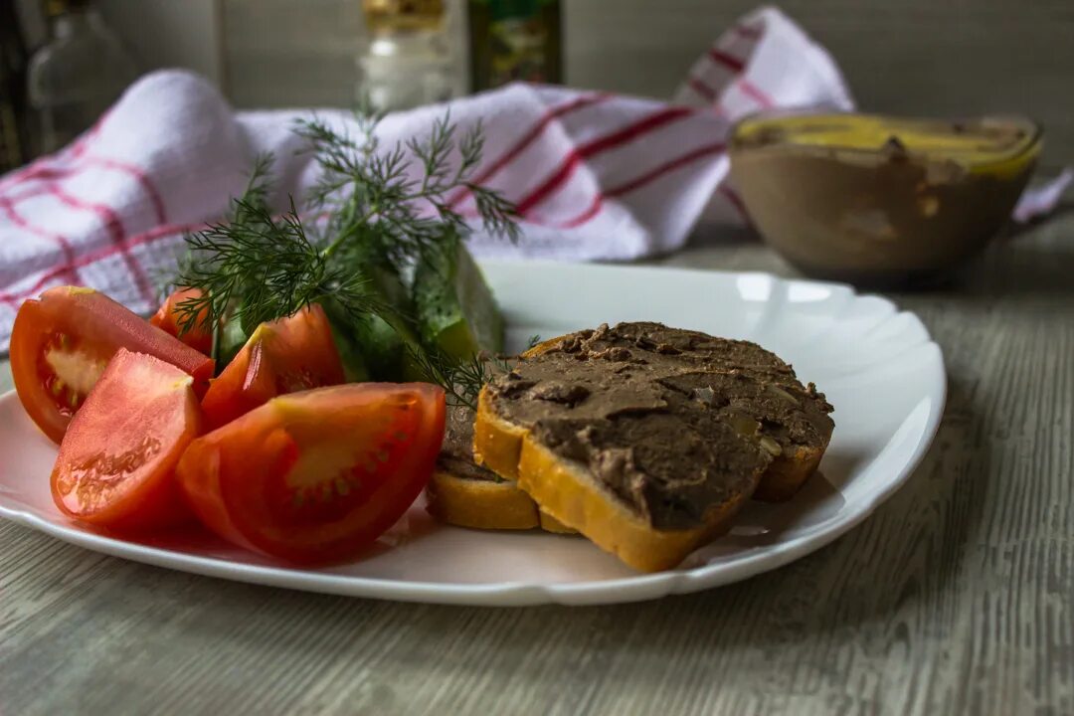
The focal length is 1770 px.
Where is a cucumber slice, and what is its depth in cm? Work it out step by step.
Position in the image: (455, 305)
Edges: (432, 255), (478, 351)
Apparent size = √((478 - 432)² + (351 - 255)²) = 106 px
Actual size ≈ 3.6 cm
Depth = focal length × actual size / apparent size = 1770 × 3.6 / 106 = 60.1 cm
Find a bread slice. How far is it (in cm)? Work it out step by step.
Position in the image: (647, 436)
Edges: (477, 433), (828, 436)
Apparent size = √((828 - 477)² + (436 - 433)²) = 351 px
Actual size ≈ 8.7 cm
Depth = focal length × actual size / apparent size = 1770 × 8.7 / 351 = 43.9 cm
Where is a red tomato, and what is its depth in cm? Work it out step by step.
Position in the image: (317, 469)
Edges: (192, 505), (442, 429)
Apparent size = √((442 - 192)² + (505 - 429)²) = 261 px
Actual size ≈ 6.4 cm
Depth = focal length × actual size / apparent size = 1770 × 6.4 / 261 = 43.4 cm
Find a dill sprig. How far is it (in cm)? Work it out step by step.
Position in the image: (347, 240)
Edges: (176, 284), (501, 198)
Apparent size = √((501 - 176)² + (284 - 198)²) = 336 px
Actual size ≈ 11.3 cm
Depth = focal length × actual size / apparent size = 1770 × 11.3 / 336 = 59.5 cm
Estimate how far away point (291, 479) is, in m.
0.43
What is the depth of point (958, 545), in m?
0.45
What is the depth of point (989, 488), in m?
0.49
